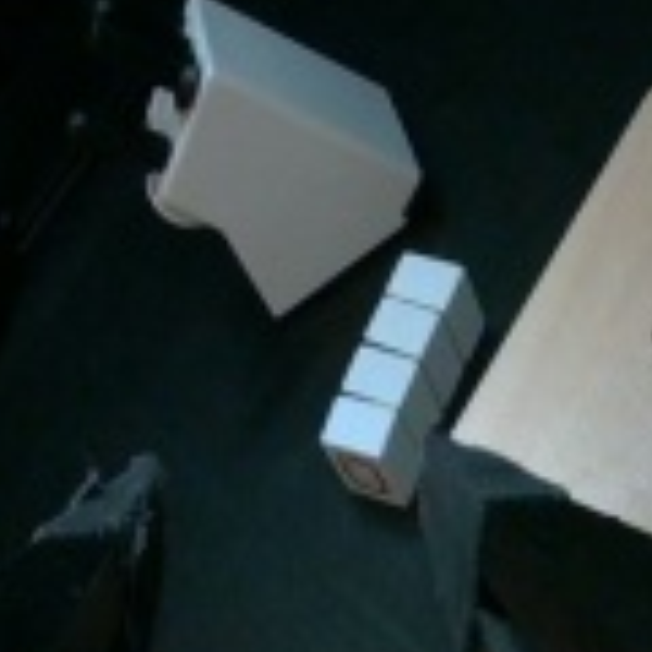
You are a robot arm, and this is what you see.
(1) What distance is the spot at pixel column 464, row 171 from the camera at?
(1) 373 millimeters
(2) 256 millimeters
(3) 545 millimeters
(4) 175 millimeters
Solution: (3) 545 millimeters
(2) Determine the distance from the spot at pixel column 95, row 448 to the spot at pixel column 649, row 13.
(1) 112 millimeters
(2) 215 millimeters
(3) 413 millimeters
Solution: (3) 413 millimeters
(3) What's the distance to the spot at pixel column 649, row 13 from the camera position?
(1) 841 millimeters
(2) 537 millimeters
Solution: (2) 537 millimeters
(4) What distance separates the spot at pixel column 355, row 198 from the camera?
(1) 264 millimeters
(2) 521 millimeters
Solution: (2) 521 millimeters
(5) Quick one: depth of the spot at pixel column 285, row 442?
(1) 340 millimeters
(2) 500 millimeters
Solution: (2) 500 millimeters
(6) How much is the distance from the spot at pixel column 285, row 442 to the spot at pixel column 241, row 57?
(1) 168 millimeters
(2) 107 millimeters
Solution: (1) 168 millimeters
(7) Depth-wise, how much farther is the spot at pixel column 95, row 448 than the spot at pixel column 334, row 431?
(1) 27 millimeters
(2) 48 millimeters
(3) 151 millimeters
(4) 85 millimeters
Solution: (3) 151 millimeters
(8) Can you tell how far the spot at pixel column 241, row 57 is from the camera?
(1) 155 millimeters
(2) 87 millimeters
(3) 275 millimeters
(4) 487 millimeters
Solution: (4) 487 millimeters
